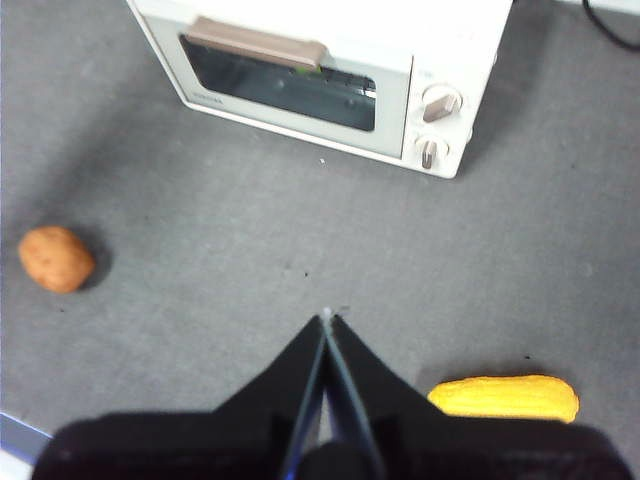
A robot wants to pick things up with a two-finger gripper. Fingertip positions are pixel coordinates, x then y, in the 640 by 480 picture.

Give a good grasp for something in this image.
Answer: [[29, 282], [94, 242]]

